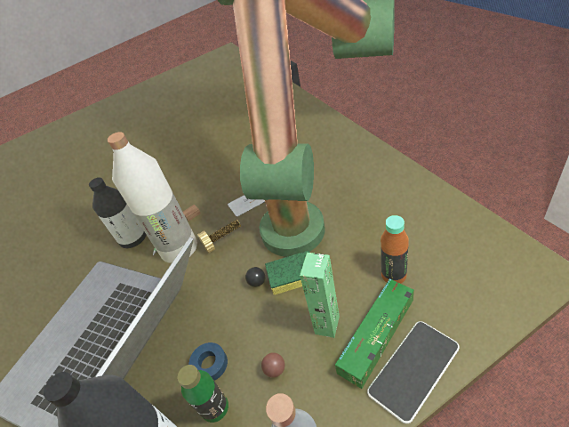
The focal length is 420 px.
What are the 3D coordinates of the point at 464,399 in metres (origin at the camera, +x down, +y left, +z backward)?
(0.581, -0.562, -1.324)

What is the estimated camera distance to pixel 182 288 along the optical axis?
0.884 m

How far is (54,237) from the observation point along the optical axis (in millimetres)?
1062

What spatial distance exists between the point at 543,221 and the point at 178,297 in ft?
5.042

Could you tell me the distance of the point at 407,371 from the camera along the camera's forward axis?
0.681 meters

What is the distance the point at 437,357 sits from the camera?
2.257 ft

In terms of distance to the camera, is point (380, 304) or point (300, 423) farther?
point (380, 304)

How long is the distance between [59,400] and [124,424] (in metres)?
0.083

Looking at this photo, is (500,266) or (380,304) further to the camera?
(500,266)

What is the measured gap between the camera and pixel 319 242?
35.25 inches

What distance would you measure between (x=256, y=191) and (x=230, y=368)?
31.8 centimetres

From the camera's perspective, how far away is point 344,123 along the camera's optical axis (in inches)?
46.26

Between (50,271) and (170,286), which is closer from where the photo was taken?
(170,286)

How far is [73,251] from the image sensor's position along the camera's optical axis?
1.018m

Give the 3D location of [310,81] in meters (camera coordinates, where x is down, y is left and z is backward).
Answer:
(-0.866, -0.172, -2.786)

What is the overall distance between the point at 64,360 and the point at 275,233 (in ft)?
1.542

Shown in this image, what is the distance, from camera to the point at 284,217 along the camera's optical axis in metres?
0.841
